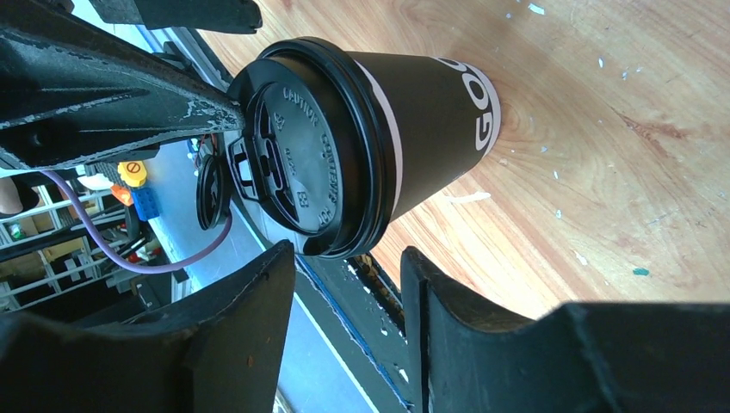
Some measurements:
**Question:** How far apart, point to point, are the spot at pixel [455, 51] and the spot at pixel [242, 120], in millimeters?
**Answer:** 126 millimeters

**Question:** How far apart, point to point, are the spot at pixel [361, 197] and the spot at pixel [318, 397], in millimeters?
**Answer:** 461 millimeters

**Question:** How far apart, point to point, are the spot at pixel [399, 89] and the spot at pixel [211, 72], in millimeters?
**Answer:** 362 millimeters

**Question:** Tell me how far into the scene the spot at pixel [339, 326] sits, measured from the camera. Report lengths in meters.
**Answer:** 0.39 meters

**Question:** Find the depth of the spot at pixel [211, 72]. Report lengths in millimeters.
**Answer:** 422 millimeters

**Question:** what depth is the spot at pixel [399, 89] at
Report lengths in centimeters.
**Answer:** 13 centimeters

